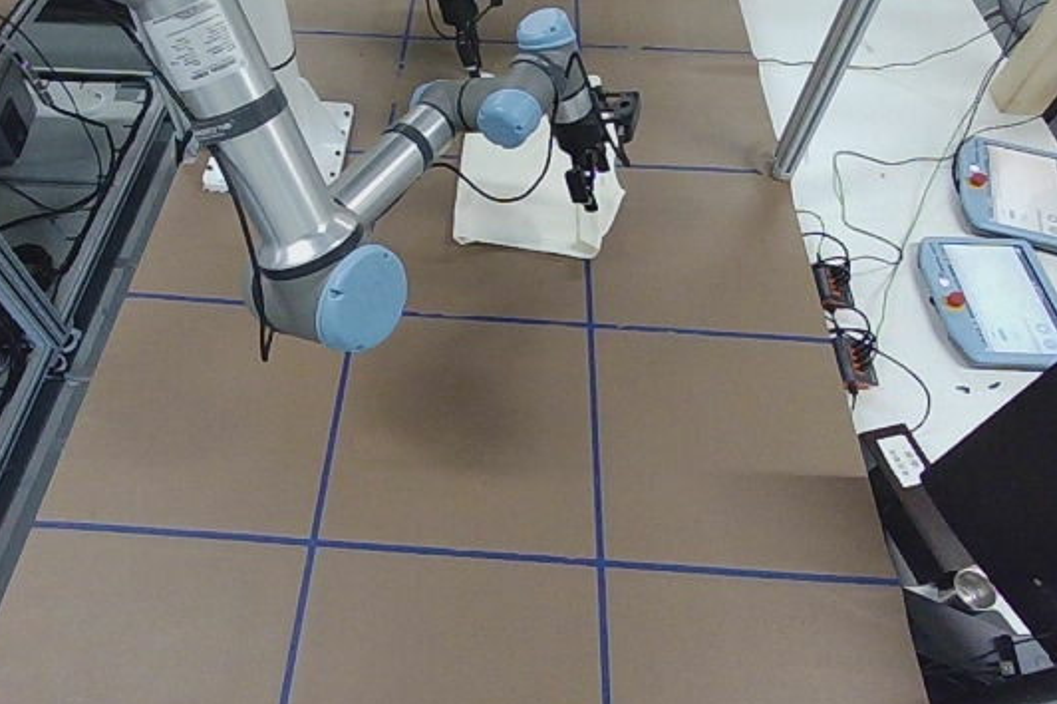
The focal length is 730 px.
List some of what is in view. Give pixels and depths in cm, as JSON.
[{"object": "black monitor stand", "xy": [990, 539], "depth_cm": 93.1}, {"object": "wooden beam", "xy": [1054, 48], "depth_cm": 158.3}]
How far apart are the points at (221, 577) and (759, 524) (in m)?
0.75
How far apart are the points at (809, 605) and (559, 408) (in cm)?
42.9
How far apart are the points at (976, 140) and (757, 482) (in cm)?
111.8
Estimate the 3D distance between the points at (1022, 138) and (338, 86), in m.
1.56
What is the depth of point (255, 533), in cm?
102.9
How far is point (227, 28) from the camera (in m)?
0.63
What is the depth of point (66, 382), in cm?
211.9
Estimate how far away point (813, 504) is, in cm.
105.6
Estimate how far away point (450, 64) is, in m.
1.66
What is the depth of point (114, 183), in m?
2.44
